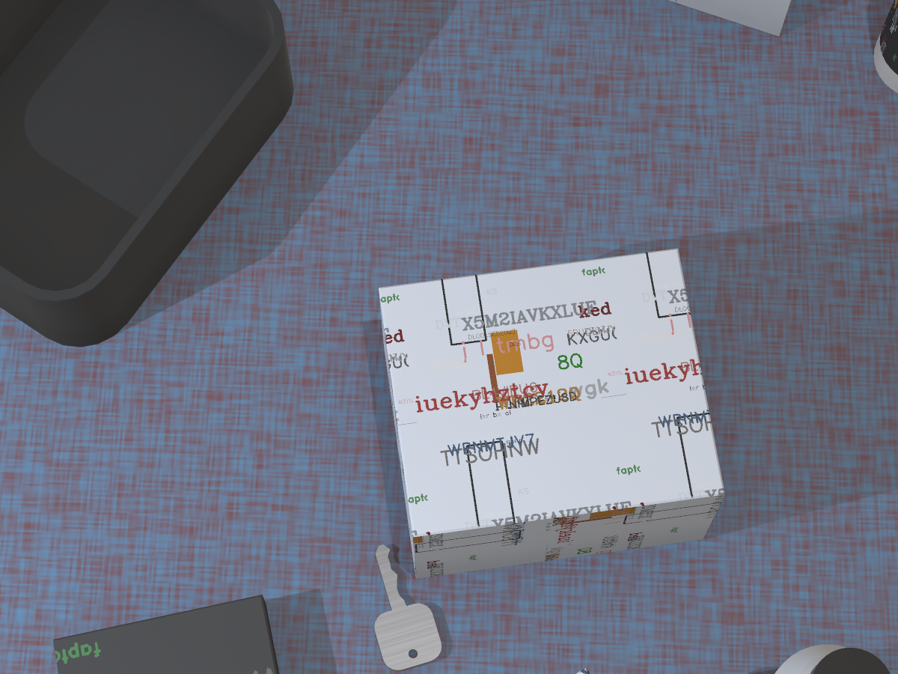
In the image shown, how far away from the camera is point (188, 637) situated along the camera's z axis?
2.833 ft

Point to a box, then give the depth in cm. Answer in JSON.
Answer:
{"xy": [549, 413], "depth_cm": 83.6}

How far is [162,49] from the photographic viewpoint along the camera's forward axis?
97.6cm

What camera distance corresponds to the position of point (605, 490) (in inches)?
32.48

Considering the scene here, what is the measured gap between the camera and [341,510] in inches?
35.56

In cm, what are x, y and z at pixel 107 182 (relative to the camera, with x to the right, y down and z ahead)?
(-16.0, -7.3, 95.2)

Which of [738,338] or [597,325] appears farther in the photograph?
[738,338]

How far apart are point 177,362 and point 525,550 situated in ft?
0.606

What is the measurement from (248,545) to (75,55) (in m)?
0.256

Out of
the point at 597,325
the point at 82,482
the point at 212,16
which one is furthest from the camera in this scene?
the point at 212,16

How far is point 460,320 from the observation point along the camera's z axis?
0.849 metres

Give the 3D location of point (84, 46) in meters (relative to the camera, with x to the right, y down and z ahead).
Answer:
(-0.176, -0.140, 0.976)

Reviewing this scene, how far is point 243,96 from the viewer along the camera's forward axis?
903mm

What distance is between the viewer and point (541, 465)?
2.718ft

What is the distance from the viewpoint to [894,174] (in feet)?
3.140

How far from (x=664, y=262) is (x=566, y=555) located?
0.449 ft

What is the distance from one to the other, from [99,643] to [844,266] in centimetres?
37.9

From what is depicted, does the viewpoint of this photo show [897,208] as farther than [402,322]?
Yes
